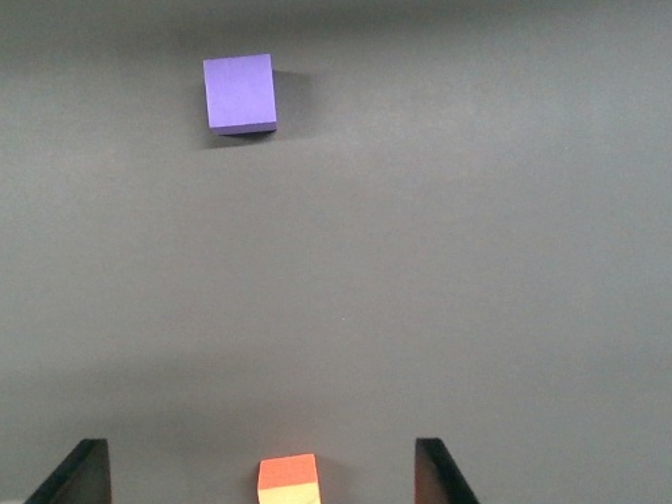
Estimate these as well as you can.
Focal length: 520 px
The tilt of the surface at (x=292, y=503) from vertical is 87 degrees.
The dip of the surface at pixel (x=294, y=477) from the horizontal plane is 86 degrees.
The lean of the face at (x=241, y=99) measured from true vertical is 88 degrees.
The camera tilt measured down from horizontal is 83 degrees.
